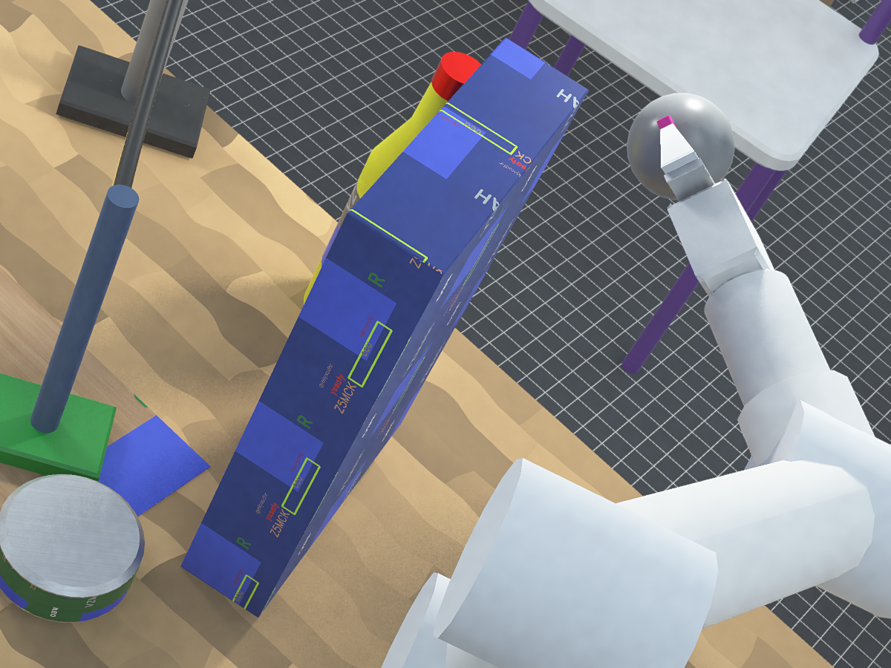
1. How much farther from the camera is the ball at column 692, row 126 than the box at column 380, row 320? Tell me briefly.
It's 190 millimetres farther away.
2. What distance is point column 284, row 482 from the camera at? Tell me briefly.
The depth is 1027 millimetres.
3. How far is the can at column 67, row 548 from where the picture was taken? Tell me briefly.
The depth is 1045 millimetres.
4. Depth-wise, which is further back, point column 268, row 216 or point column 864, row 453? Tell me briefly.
Point column 268, row 216 lies farther out.
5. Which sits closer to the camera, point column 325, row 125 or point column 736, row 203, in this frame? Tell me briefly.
Point column 736, row 203 is closer.
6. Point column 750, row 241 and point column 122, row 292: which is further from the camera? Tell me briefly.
point column 122, row 292
